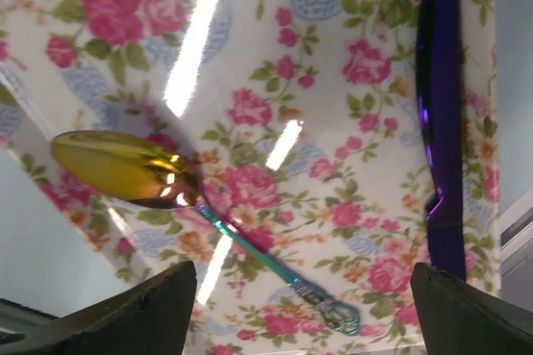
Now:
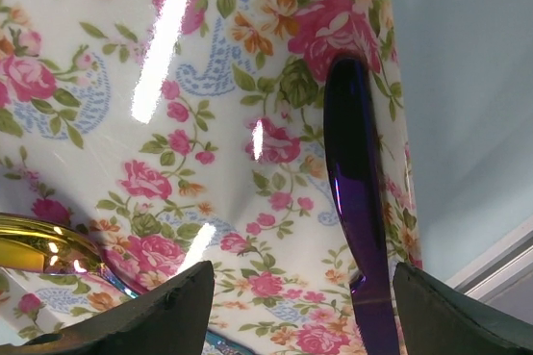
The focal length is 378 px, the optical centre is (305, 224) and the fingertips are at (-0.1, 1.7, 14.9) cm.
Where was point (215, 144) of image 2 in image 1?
[317, 68]
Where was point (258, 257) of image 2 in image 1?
[342, 183]
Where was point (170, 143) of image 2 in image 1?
[277, 69]
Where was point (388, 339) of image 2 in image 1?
[457, 267]
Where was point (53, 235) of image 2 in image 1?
[168, 163]
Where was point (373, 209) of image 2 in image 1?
[454, 127]
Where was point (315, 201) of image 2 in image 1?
[399, 121]
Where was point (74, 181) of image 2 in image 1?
[186, 113]
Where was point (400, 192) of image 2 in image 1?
[482, 101]
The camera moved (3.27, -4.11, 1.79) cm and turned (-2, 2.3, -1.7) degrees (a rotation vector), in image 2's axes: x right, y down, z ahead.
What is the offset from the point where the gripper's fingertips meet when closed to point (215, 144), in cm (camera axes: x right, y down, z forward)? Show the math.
In image 1: (317, 68)
Lens distortion: small
With the camera's turn undone = (317, 68) rotated by (2, -2.3, 1.7) degrees = (307, 53)
Parallax in x = 307 - 215 = 92 px
Pixels from centre = 307 - 305 = 2 px
Depth = (focal length * move right - pixels from centre * move ahead) / parallax = (378 * 3.27 - 2 * 1.79) / 92 = (1236.06 - 3.58) / 92 = 1232.48 / 92 = 13.4 cm
Right of the camera = (x - centre x) * depth / focal length = (215 - 305) * 13.4 / 378 = -3.2 cm
Down from the camera = (y - centre y) * depth / focal length = (144 - 224) * 13.4 / 378 = -2.8 cm
From the fingertips = (right, down, depth) - fingertips = (-3.2, -2.8, 13.4) - (-0.1, 1.7, 14.9) = (-3.1, -4.5, -1.5) cm
Is that point where the fingertips would close? no
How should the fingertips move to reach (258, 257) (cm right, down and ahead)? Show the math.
In image 1: (342, 183)
Lens distortion: small
With the camera's turn undone = (342, 183) rotated by (2, -2.3, 1.7) degrees = (328, 171)
Parallax in y = 171 - 257 = -86 px
Pixels from centre = 171 - 224 = -53 px
Depth = (focal length * move down - pixels from centre * move ahead) / parallax = (378 * (-4.11) - (-53) * 1.79) / (-86) = (-1553.58 - (-94.87)) / (-86) = -1458.71 / (-86) = 17.0 cm
Right of the camera = (x - centre x) * depth / focal length = (258 - 305) * 17.0 / 378 = -2.1 cm
Down from the camera = (y - centre y) * depth / focal length = (257 - 224) * 17.0 / 378 = 1.5 cm
From the fingertips = (right, down, depth) - fingertips = (-2.1, 1.5, 17.0) - (-0.1, 1.7, 14.9) = (-2.0, -0.2, 2.1) cm
Is that point where the fingertips would close? maybe
